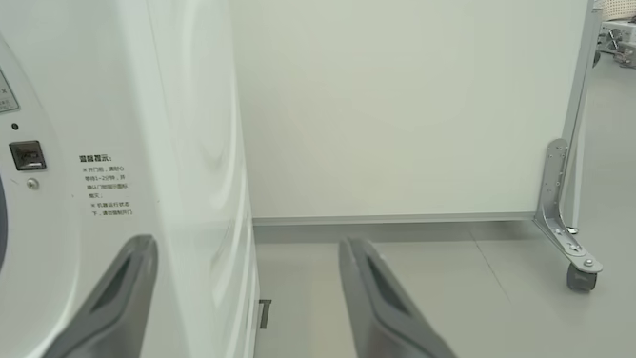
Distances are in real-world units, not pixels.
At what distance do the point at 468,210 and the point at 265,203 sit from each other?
42.8 centimetres

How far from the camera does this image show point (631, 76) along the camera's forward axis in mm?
2468

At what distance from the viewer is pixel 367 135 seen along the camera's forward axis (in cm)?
97.6

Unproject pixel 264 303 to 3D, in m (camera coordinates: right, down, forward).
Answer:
(-0.107, 0.241, 0.894)

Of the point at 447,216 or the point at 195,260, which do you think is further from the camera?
the point at 447,216

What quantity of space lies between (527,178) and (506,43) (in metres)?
0.273

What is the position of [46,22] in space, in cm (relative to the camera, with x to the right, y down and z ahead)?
(-15.9, -9.4, 26.1)

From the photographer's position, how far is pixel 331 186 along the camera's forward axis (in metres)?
1.010

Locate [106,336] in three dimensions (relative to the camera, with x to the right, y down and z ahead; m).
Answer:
(-0.036, 0.027, 0.072)

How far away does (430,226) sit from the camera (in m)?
1.181

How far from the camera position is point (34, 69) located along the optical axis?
26.9cm

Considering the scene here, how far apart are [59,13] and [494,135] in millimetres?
875

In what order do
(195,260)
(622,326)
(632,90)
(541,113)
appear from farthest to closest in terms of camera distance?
(632,90) > (541,113) > (622,326) > (195,260)

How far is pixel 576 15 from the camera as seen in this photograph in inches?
36.27

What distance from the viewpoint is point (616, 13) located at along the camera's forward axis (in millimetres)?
3025

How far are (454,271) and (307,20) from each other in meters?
0.567

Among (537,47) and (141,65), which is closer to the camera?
(141,65)

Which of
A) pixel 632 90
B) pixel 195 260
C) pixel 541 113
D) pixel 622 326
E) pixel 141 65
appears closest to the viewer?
pixel 141 65

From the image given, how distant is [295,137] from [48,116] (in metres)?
0.688

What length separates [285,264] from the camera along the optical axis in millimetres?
1020

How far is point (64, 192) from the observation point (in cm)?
31.5

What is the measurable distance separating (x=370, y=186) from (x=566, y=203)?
42.5 centimetres

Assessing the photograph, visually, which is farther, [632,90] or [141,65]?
[632,90]
